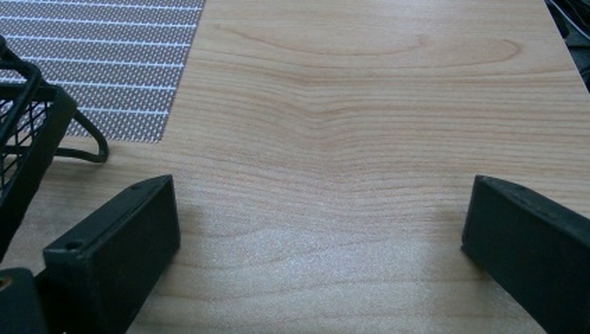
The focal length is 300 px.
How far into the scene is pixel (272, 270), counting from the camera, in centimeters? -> 9.3 centimetres
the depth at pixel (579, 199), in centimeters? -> 10.4 centimetres
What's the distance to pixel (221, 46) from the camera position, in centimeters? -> 13.7 centimetres
